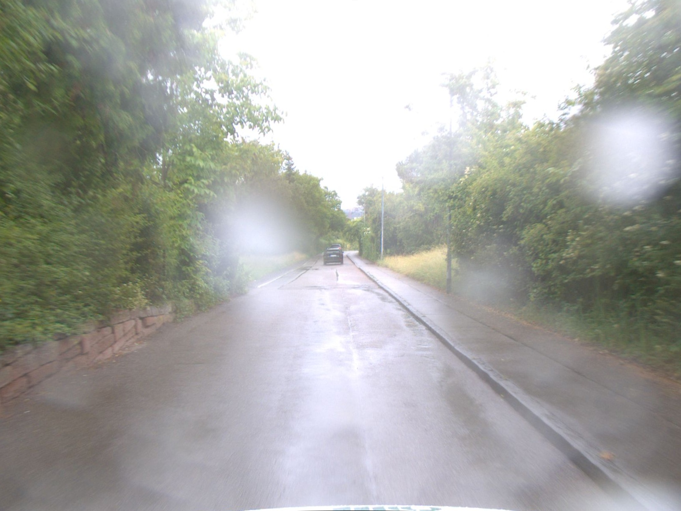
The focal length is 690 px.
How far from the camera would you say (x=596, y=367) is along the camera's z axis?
809 centimetres

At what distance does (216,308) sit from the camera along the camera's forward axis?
54.8 ft

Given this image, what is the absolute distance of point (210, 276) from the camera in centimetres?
1787

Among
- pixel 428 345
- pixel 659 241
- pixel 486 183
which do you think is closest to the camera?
pixel 659 241

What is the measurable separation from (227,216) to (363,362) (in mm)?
12203

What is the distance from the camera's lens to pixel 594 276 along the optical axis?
34.3 ft

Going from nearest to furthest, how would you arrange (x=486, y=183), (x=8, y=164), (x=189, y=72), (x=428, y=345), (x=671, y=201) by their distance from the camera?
(x=8, y=164)
(x=671, y=201)
(x=189, y=72)
(x=428, y=345)
(x=486, y=183)

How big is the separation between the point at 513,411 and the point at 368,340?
499 cm

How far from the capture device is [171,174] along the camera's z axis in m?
18.0

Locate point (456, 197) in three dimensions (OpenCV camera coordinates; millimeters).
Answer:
(3150, -1511, 18666)

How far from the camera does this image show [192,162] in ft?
47.9

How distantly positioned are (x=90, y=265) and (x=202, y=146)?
769 cm

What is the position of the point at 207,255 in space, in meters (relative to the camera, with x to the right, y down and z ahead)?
(-3.12, 0.00, 16.14)

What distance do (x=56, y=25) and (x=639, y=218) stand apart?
6.24 m

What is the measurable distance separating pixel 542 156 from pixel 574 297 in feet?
7.66

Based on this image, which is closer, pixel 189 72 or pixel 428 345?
pixel 189 72

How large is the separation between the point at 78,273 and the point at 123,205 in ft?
5.47

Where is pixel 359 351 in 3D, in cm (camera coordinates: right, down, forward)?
(28, 137, 1029)

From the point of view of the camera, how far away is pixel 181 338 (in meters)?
11.6

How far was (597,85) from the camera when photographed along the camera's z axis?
7.25m

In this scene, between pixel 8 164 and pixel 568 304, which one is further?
pixel 568 304

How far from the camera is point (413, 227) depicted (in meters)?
49.6

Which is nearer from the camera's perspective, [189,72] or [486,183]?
[189,72]
